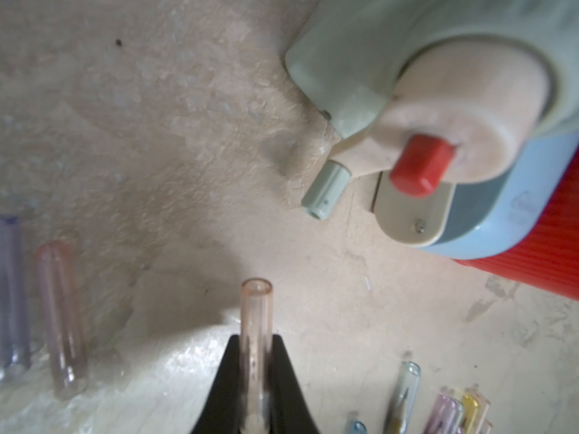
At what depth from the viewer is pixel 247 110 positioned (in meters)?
0.091

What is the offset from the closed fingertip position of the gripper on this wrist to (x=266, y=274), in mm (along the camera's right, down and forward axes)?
(2, -25, 9)

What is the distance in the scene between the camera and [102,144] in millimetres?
71

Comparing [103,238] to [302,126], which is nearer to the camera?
[103,238]

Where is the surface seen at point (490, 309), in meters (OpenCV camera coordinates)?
(0.148, 0.065, 0.205)

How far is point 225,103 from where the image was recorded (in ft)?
0.286

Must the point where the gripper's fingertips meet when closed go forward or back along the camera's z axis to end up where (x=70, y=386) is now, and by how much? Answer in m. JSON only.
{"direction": "back", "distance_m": 0.021}

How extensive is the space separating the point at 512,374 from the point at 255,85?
1.007 feet

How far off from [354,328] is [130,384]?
10.6 cm

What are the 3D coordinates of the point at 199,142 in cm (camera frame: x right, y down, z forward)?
(-3.3, -2.6, 8.5)

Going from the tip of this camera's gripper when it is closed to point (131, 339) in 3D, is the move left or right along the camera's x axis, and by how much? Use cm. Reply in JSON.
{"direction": "left", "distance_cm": 4.5}

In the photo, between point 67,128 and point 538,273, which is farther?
point 538,273

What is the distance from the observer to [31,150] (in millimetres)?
62

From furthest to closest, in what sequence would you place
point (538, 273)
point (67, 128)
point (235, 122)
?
1. point (538, 273)
2. point (235, 122)
3. point (67, 128)

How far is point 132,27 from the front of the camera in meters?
0.070

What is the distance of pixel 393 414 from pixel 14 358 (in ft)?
0.635

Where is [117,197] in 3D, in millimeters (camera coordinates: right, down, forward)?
(-58, -6, 75)

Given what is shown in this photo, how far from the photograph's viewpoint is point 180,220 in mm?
85

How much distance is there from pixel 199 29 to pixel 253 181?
0.174 ft

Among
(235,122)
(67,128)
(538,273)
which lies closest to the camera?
(67,128)

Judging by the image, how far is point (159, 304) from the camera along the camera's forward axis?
8.5 cm

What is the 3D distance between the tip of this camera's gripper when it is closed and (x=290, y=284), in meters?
0.028

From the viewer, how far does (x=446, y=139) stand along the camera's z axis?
5.0cm

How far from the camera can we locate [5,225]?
0.197ft

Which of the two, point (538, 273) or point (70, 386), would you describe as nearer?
point (70, 386)

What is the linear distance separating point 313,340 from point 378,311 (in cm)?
4.3

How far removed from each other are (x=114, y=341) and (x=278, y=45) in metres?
0.120
